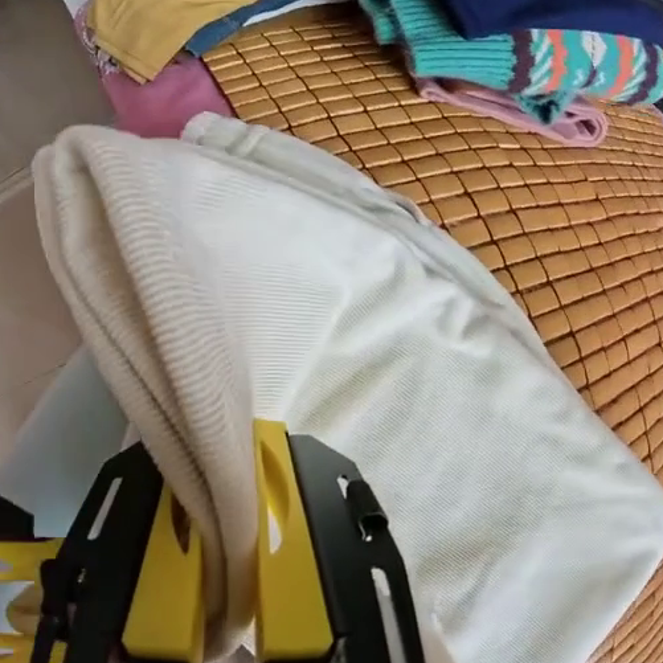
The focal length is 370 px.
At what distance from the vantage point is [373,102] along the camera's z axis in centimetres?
36.5

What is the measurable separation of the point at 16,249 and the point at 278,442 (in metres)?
1.19

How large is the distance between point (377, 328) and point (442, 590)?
0.567ft

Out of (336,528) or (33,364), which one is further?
(33,364)

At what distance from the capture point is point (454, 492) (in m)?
0.22

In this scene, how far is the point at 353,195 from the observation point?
0.858ft

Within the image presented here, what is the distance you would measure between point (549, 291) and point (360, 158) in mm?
205

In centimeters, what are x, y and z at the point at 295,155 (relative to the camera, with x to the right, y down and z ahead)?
(-2.0, -12.7, 25.8)

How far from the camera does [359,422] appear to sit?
220 millimetres

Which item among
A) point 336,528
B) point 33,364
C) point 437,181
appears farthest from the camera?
point 33,364

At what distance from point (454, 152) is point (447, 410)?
0.856ft

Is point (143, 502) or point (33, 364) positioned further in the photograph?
point (33, 364)

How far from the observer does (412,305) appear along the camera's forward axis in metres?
0.25

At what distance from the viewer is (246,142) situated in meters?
0.25

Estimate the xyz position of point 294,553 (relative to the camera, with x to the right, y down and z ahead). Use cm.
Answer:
(-0.6, 4.5, 6.7)

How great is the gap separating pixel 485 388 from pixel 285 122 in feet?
0.96

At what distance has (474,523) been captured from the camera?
0.715 feet

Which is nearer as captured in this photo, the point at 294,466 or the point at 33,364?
the point at 294,466

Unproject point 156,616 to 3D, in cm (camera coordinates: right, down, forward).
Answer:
(-2.9, 5.0, 4.7)

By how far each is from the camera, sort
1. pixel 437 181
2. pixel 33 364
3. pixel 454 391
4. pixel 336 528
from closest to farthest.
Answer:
pixel 336 528 → pixel 454 391 → pixel 437 181 → pixel 33 364

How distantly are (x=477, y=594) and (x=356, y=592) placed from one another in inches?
8.20

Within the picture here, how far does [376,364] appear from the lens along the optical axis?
0.763 ft

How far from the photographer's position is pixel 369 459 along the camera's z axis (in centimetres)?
21.7
